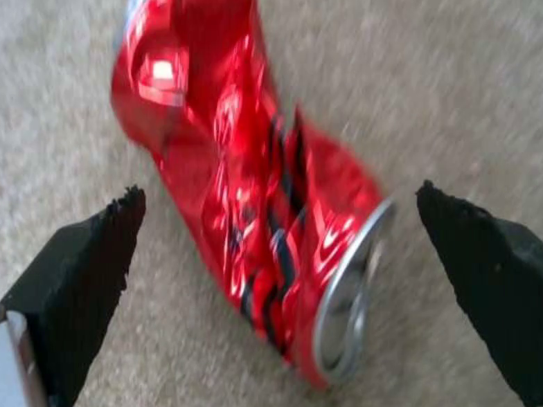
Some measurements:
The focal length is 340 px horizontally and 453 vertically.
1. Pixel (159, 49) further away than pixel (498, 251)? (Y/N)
Y
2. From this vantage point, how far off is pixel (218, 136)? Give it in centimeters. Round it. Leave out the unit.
13
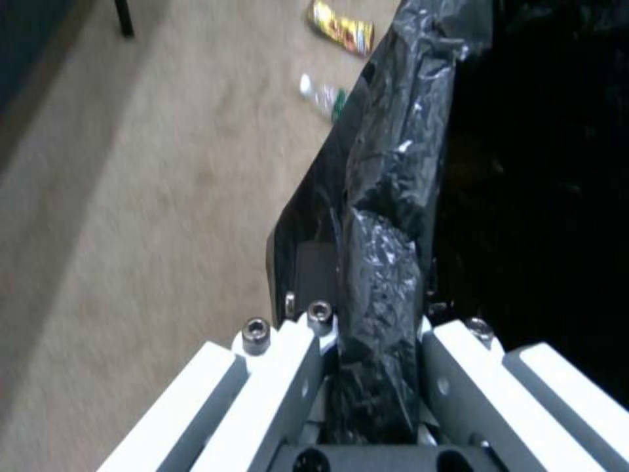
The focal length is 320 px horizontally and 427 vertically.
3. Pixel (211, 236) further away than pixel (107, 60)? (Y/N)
N
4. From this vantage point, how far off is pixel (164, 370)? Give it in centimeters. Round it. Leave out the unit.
49
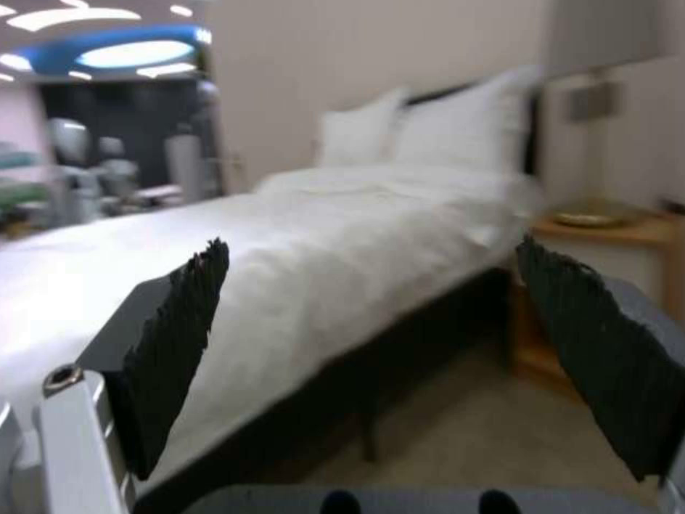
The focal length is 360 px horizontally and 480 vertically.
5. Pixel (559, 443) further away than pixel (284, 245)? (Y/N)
Y
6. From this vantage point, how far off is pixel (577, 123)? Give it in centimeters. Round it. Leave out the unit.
134
